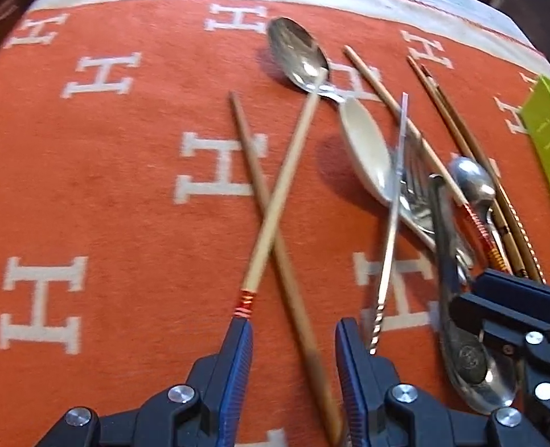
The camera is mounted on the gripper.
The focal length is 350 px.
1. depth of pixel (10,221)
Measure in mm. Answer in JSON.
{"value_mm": 146}
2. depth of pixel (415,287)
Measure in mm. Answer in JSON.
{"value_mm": 169}
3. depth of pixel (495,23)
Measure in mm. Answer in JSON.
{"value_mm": 389}
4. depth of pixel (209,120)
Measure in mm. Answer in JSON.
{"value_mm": 194}
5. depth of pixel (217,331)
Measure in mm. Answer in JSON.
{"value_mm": 144}
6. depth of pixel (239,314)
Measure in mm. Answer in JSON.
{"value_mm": 141}
